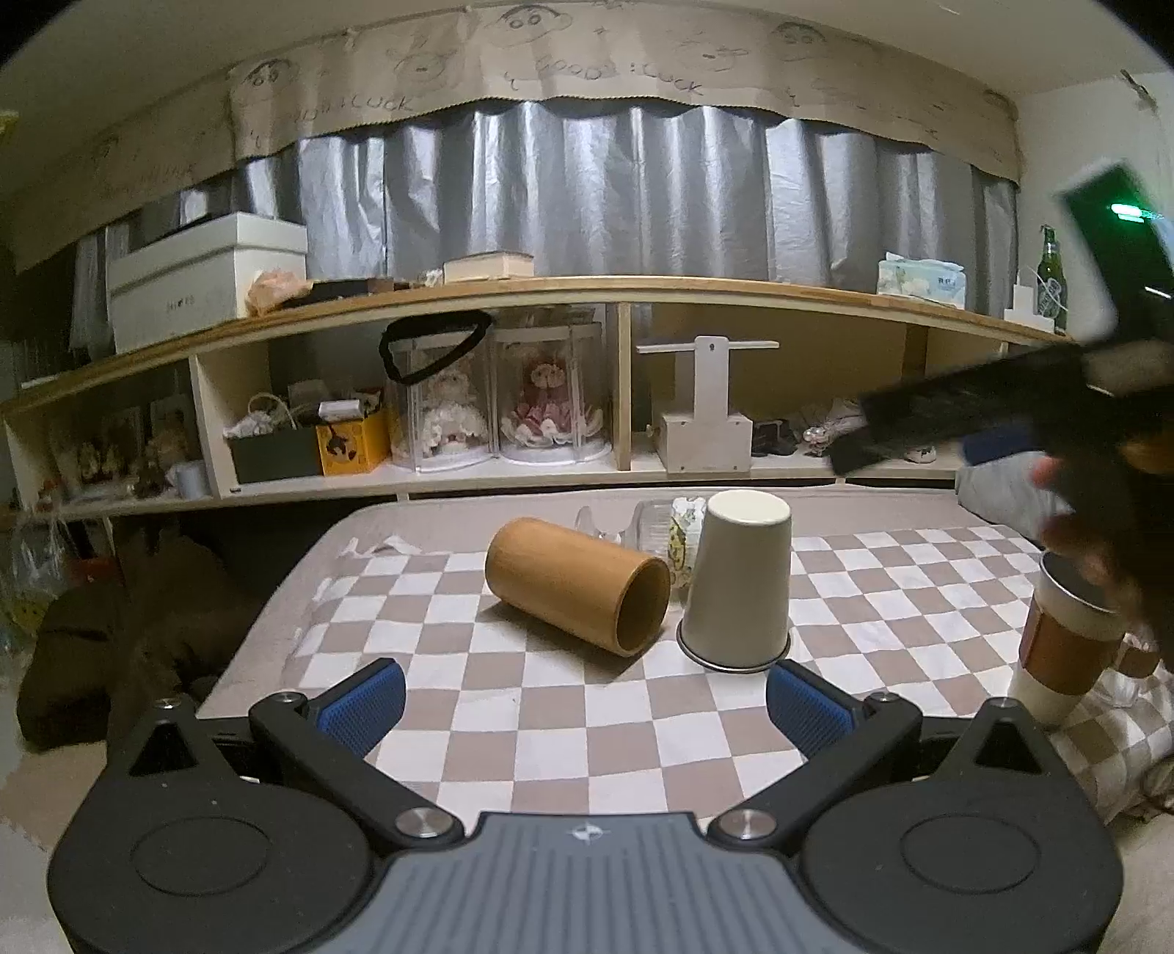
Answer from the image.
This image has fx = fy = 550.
How does the white box located at x=205, y=275 compare with the tan cylinder in distance from the camera? Select farther or closer.
1. closer
2. farther
2. farther

Which direction on screen, down or up, brings the white box located at x=205, y=275 to the paper banner?
1. down
2. up
2. up

The white box located at x=205, y=275 stays put; if you carried the paper banner there, would you move it right or left across the image?
1. right
2. left
2. left

the spot where the tan cylinder located at x=577, y=583 is: what camera-relative move (left/right, up/down, forward/back) gets the paper banner located at x=624, y=70 there?
1. 0.081 meters right / 0.909 meters down / 0.405 meters back
2. 0.081 meters right / 0.909 meters up / 0.405 meters back
3. 0.081 meters left / 0.909 meters up / 0.405 meters back
4. 0.081 meters left / 0.909 meters down / 0.405 meters back
4. 0.081 meters left / 0.909 meters down / 0.405 meters back

Is the tan cylinder wider than what fits between fingers that open to 0.1 meters?
1. Yes
2. No
2. No

